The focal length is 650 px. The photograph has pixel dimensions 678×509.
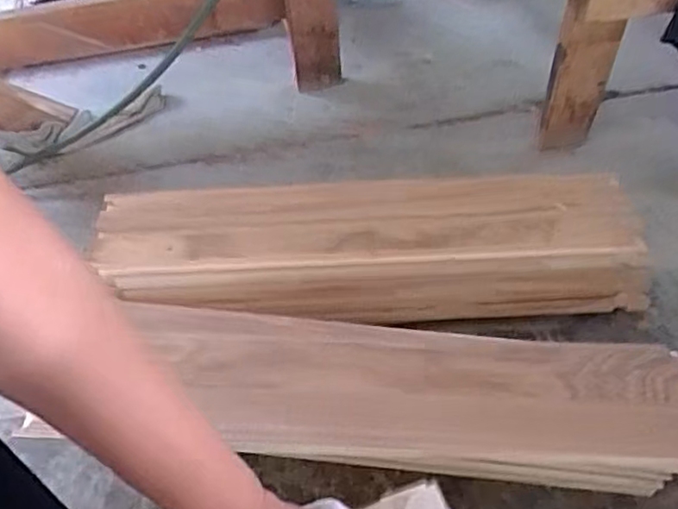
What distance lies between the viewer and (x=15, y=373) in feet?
0.935

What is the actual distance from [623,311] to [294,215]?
34.9 cm

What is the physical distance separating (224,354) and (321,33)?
51.9 centimetres

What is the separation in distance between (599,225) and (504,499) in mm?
277

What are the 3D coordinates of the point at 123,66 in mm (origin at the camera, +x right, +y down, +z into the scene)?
(-343, -299, 1041)

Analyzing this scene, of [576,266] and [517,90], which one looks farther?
[517,90]

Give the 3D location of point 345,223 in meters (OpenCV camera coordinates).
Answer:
(0.006, -0.032, 0.654)

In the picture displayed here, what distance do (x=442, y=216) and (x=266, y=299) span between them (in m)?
0.193

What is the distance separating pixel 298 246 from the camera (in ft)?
2.091

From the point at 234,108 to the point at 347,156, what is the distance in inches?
7.77

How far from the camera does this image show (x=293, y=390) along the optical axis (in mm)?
543

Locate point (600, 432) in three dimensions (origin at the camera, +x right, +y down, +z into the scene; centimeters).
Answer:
(20.0, 13.6, 49.8)

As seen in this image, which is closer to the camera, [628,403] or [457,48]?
[628,403]

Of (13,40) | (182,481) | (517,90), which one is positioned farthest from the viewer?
(517,90)

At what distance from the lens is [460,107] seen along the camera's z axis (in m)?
0.941

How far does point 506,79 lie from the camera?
965mm

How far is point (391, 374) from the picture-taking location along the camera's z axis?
0.546 meters

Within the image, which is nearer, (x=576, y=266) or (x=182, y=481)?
(x=182, y=481)

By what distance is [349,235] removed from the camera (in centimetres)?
64.5

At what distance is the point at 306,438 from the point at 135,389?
247 mm

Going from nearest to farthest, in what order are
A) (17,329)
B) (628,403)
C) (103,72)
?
1. (17,329)
2. (628,403)
3. (103,72)

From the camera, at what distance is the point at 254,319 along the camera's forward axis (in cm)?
59.5

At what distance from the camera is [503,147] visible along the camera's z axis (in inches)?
34.91
